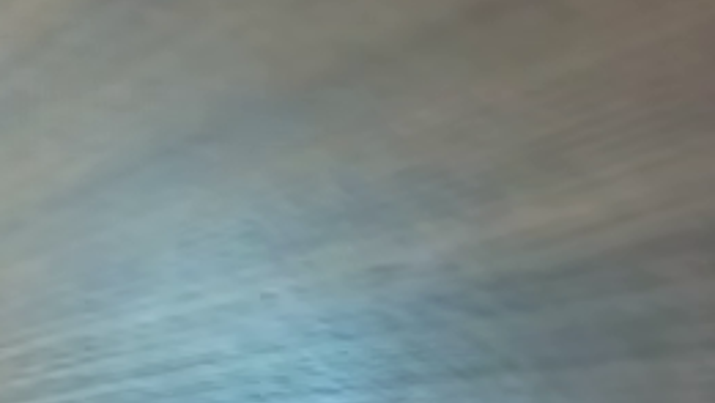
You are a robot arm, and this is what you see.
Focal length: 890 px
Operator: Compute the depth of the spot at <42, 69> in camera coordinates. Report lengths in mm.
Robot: 282 mm.
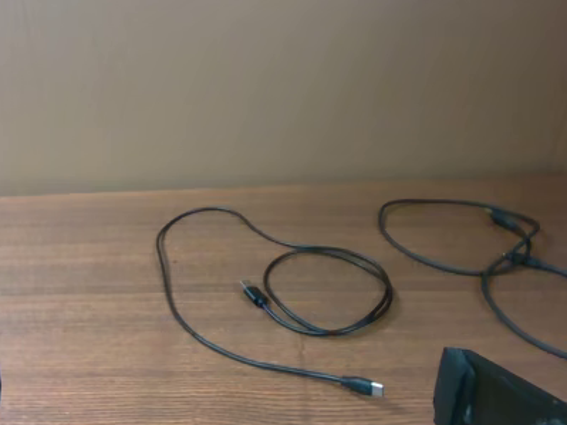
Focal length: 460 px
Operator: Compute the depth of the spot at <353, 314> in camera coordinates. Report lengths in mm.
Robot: 398 mm.
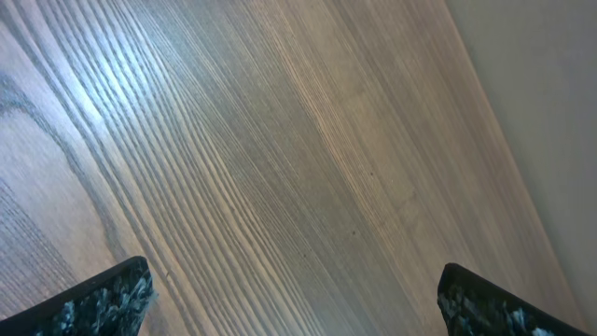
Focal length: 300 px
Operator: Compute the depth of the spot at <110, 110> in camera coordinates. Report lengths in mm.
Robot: 261 mm.
